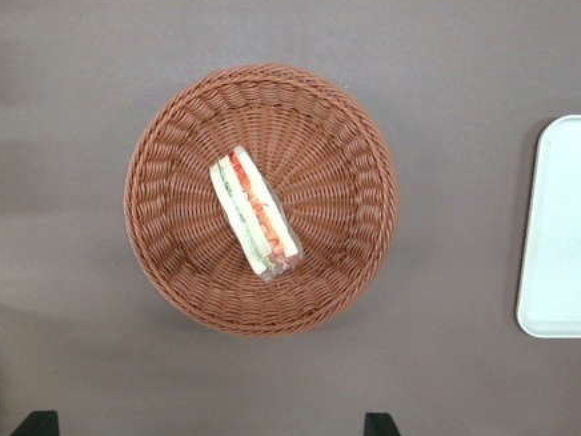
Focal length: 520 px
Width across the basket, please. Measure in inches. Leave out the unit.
11.4

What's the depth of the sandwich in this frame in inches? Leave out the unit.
20.4

